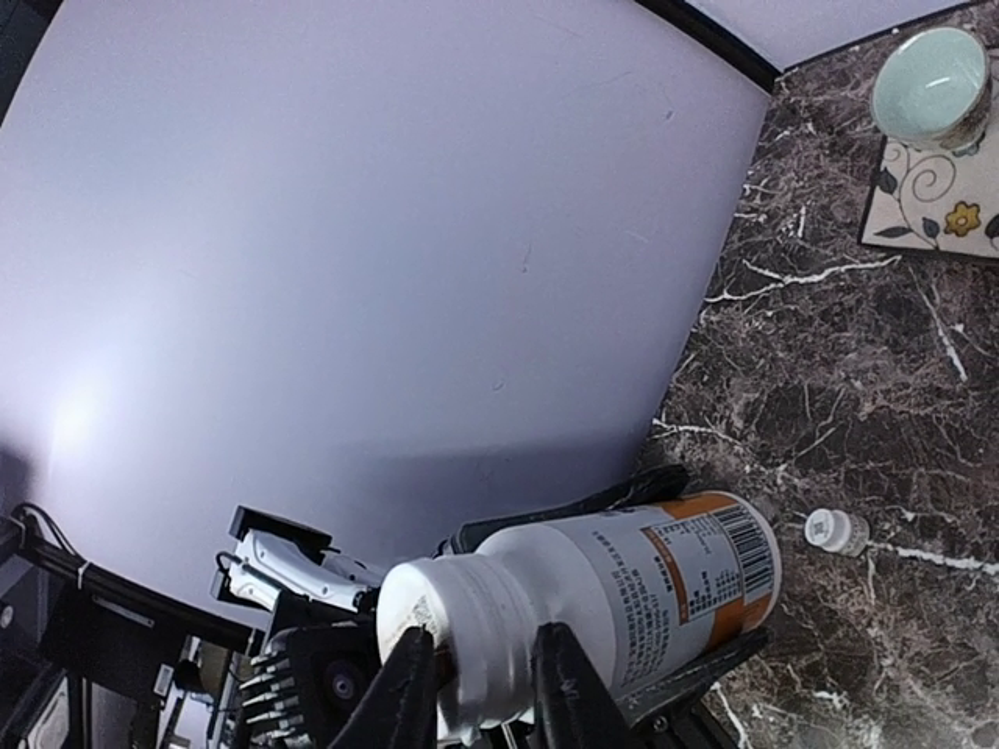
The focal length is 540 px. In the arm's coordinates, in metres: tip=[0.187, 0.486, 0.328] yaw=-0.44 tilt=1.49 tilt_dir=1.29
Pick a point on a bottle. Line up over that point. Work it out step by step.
Bottle: pixel (657, 584)
Going straight down, the gripper lands at: (629, 669)
Offset right in the picture ≈ 0.009 m
Offset up in the picture ≈ 0.019 m
Picture right, in the arm's axes = (cos(yaw), sin(yaw)) = (cos(-0.44), sin(-0.44)) = (0.905, -0.426)
Picture up, in the arm's axes = (-sin(yaw), cos(yaw)) = (0.426, 0.905)
Move = offset right × picture right + offset up × picture up = 0.009 × (0.905, -0.426) + 0.019 × (0.426, 0.905) = (0.016, 0.013) m
New position = tip + move = (0.187, 0.486) + (0.016, 0.013) = (0.203, 0.499) m
Length of the move = √(0.016² + 0.013²) = 0.021 m
Already lined up (within 0.02 m)? 0.021 ≥ 0.02, so no
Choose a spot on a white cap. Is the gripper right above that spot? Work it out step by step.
White cap: pixel (828, 526)
Going straight down, the gripper lands at: (629, 669)
Offset right in the picture ≈ -0.040 m (measured parallel to the ground, though from here the point appears right of the landing spot)
Offset up in the picture ≈ 0.136 m
Picture right, in the arm's axes = (cos(yaw), sin(yaw)) = (cos(-0.44), sin(-0.44)) = (0.905, -0.426)
Picture up, in the arm's axes = (-sin(yaw), cos(yaw)) = (0.426, 0.905)
Move = offset right × picture right + offset up × picture up = -0.040 × (0.905, -0.426) + 0.136 × (0.426, 0.905) = (0.022, 0.140) m
New position = tip + move = (0.187, 0.486) + (0.022, 0.140) = (0.209, 0.626) m
Length of the move = √(0.022² + 0.140²) = 0.142 m
Lined up (within 0.02 m)? 0.142 ≥ 0.02, so no
